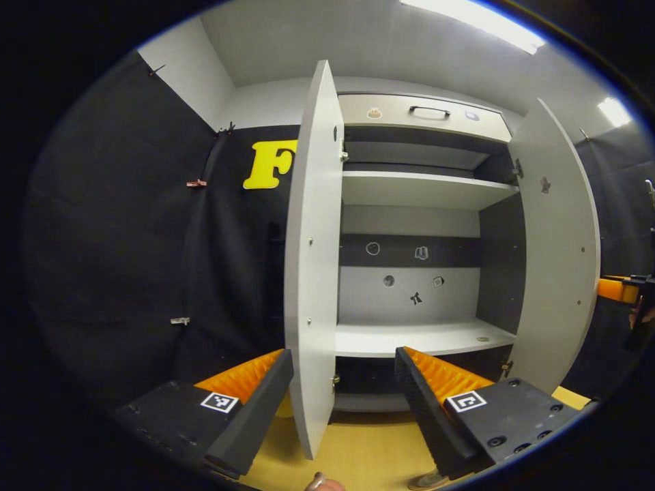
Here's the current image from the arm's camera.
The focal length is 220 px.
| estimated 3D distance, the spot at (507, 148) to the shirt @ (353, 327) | Not found |
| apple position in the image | Apple not found |
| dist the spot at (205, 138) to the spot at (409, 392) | 1289 mm |
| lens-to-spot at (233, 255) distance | 907 mm |
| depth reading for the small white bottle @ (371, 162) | Can't see any small white bottle |
